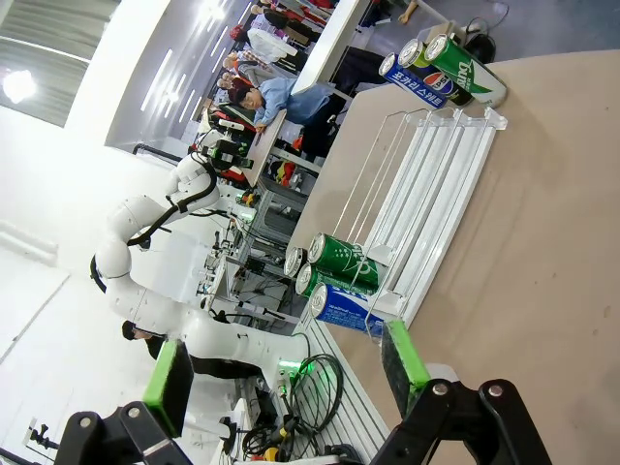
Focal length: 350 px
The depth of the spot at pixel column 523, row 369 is 11.9 in.
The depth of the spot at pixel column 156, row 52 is 163.4 in.
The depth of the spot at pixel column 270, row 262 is 131.9 in.
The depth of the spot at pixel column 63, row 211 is 141.5 in.
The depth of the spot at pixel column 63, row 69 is 133.8 in.
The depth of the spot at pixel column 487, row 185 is 17.4 in.
